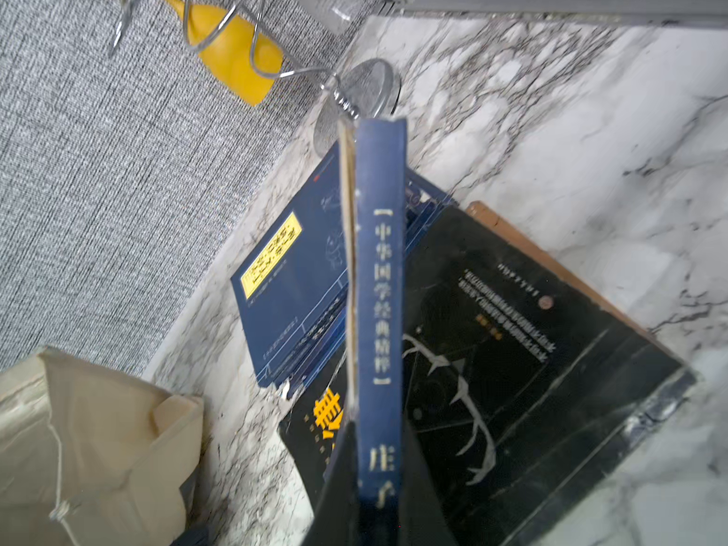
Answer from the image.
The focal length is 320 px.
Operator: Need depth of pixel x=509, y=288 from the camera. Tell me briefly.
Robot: The camera is separated from pixel x=509, y=288 by 17.2 cm.
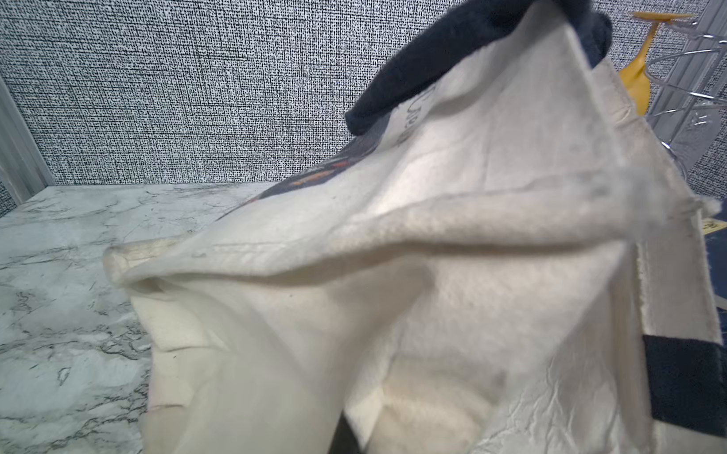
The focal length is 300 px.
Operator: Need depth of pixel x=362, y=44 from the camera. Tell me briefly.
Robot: The camera is separated from pixel x=362, y=44 by 50.0 cm.
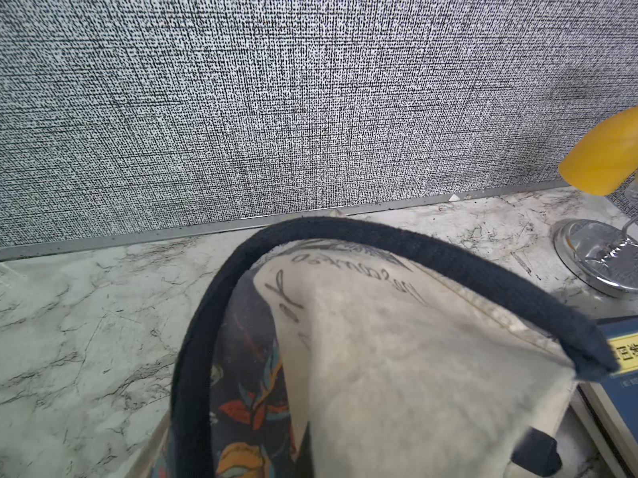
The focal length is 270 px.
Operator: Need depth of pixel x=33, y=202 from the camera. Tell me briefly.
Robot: The camera is separated from pixel x=33, y=202 by 39.9 cm.
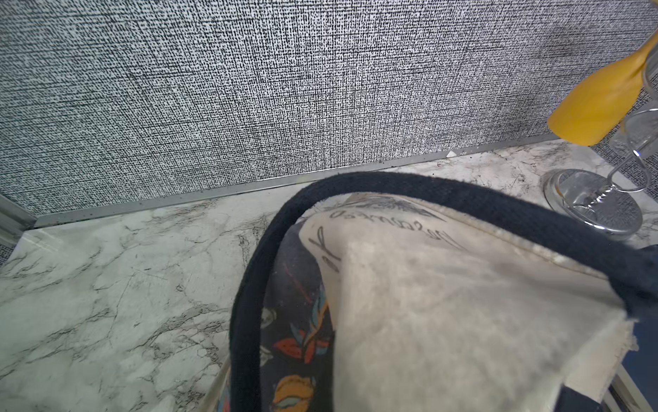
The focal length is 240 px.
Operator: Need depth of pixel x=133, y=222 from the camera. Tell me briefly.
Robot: The camera is separated from pixel x=133, y=222 by 40.0 cm.
